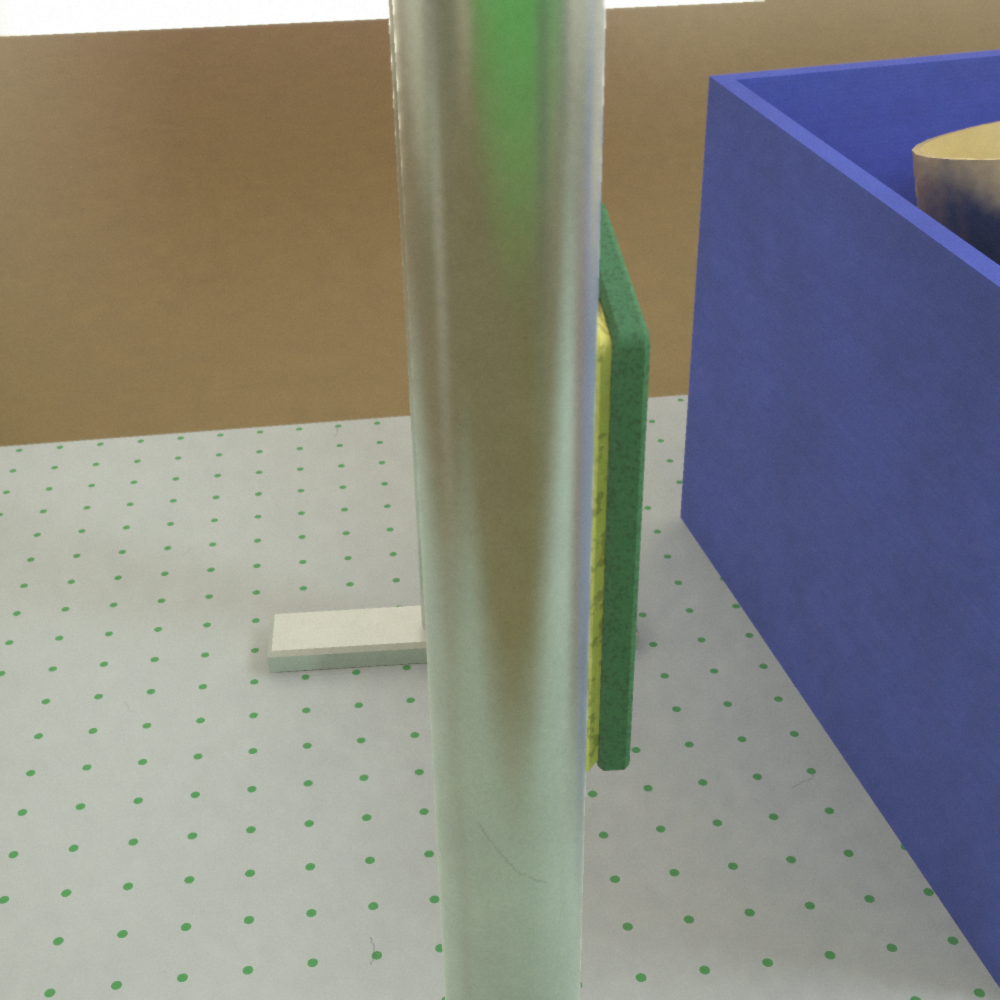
What's the distance to the point at x=775, y=180 from the camera position in centimeters? No need to be exact. Answer: 54cm.
Checking: how far is the point at x=764, y=576 from the point at x=676, y=465 in centimeters? No need to be exact. Answer: 15cm.
what depth is the point at x=80, y=265 at
Report lengths in centimeters. No need to be exact. Answer: 302cm.
Would you say the point at x=731, y=274 lies more than 100cm from where the camera is? Answer yes or no. Answer: No.
distance camera the point at x=694, y=530
Report lengths in centimeters. No need to be exact. Answer: 69cm.
Please tell me whether the point at x=676, y=465 or the point at x=764, y=576 is farther from the camera. Answer: The point at x=676, y=465.
Find the distance between the point at x=529, y=0 and the camera. Report lengths in centimeters. No need to be exact. Answer: 17cm.
